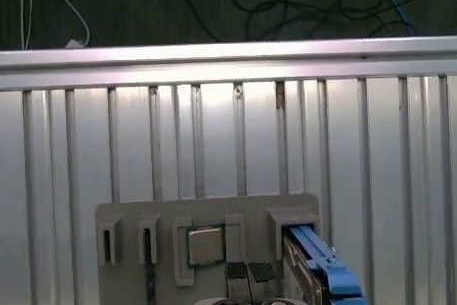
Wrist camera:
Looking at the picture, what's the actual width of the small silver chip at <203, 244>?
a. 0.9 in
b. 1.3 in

b

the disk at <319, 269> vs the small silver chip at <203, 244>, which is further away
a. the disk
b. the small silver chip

b

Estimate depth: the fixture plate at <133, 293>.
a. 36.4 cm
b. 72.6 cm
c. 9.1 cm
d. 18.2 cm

a

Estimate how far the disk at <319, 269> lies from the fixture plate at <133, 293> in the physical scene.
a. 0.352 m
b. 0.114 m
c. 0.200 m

c

